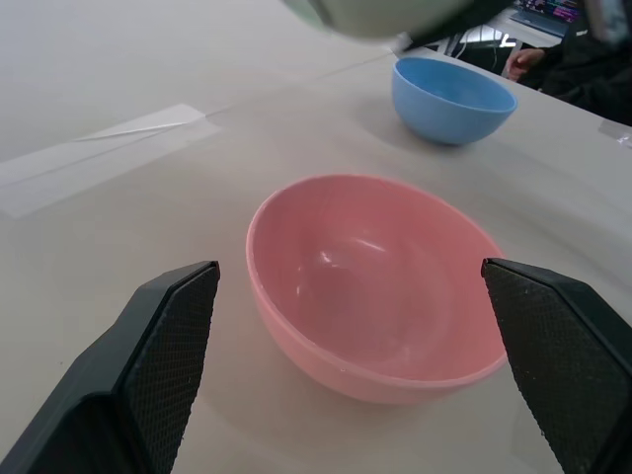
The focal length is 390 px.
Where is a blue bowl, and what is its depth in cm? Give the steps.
Location: (448, 103)
Endpoints: (392, 90), (505, 118)
Apparent span = sqrt((505 - 392)^2 + (118 - 90)^2) = 116 px
True span ≈ 11.1 cm
Distance from the camera = focal length * true span / apparent span = 390 * 11.1 / 116 = 37.3 cm
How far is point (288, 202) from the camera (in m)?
0.216
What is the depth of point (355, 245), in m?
0.251
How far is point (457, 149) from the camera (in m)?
0.414
